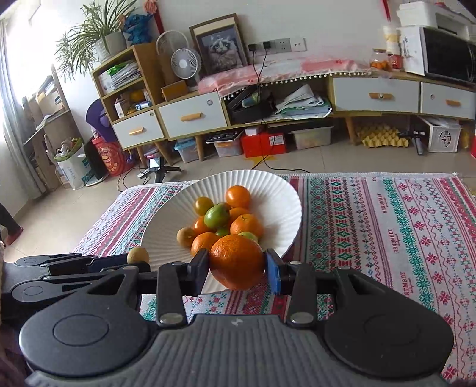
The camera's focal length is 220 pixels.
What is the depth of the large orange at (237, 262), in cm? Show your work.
True size ~ 3.4 cm
Edges: (237, 234), (237, 290)
Apparent size = 290 - 234 = 56 px
Distance from the camera = focal length * true size / apparent size = 220 * 3.4 / 56 = 13.4 cm
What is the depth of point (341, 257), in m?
0.222
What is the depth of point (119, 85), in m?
1.030
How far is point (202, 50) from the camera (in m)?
1.063
